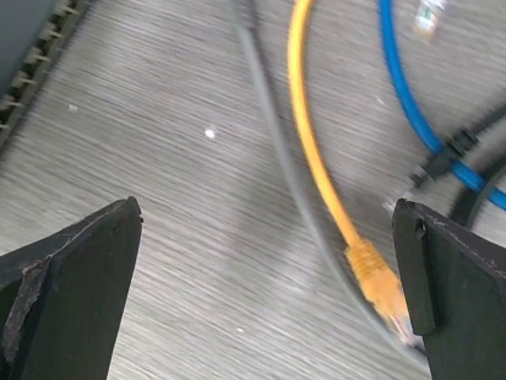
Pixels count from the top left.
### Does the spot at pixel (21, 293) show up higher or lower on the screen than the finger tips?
Lower

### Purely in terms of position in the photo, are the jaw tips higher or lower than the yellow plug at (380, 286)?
Higher

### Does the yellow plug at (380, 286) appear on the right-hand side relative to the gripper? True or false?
True

